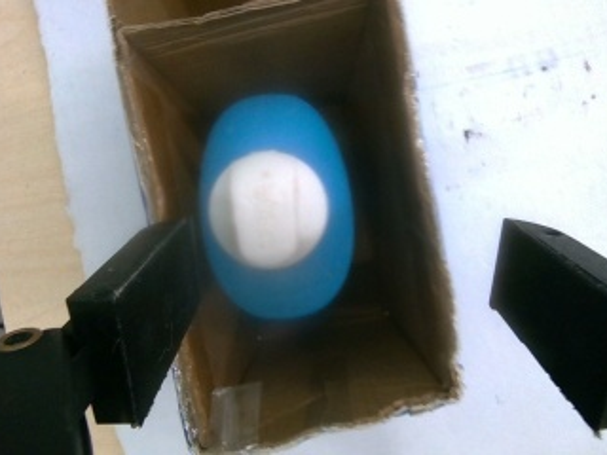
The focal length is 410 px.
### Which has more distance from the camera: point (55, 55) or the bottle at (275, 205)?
Point (55, 55).

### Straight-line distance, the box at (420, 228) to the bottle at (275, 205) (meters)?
Roughly 0.065 m.

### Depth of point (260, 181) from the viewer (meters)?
Roughly 0.106 m.

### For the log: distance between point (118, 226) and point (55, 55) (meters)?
Roughly 0.141 m.

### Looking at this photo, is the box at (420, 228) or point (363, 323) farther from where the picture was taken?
Point (363, 323).

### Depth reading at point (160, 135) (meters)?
Roughly 0.161 m.

